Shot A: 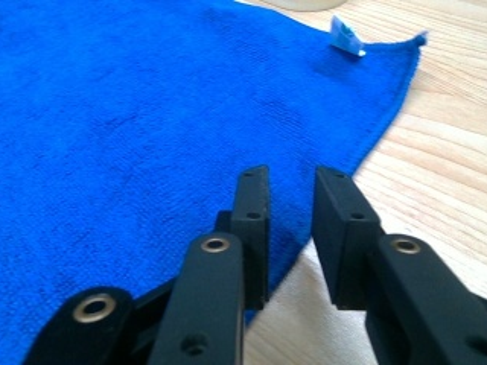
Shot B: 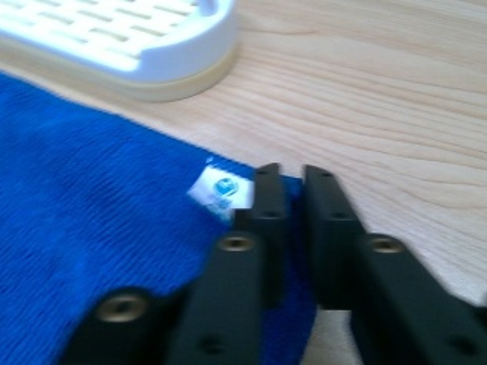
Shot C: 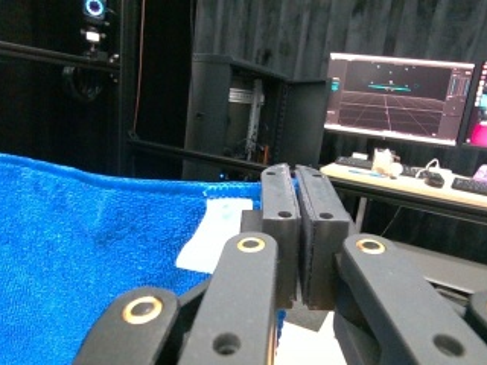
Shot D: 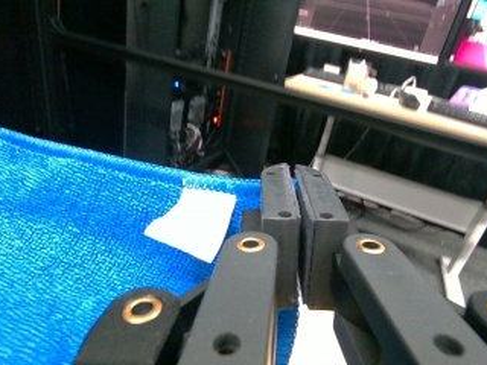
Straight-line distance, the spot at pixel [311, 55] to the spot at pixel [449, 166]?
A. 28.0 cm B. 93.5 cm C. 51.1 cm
B.
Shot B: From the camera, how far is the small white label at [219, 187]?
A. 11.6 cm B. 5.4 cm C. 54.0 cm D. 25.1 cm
A.
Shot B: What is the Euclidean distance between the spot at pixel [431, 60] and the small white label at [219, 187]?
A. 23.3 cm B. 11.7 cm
B.
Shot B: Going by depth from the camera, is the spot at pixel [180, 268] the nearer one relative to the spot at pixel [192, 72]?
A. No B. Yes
B.
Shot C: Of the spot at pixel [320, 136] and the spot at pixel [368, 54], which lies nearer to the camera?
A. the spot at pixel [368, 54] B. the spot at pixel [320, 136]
B.
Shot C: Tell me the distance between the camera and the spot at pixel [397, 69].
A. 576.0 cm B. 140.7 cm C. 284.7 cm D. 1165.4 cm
B.
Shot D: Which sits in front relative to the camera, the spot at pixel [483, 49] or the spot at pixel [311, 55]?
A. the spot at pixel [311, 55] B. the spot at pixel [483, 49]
B.
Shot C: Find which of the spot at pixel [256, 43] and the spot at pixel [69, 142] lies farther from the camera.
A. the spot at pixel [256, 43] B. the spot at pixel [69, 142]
A.
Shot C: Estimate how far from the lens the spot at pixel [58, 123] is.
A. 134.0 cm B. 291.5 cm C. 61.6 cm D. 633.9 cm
A.
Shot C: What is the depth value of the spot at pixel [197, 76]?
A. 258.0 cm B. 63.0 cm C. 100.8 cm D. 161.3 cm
D.
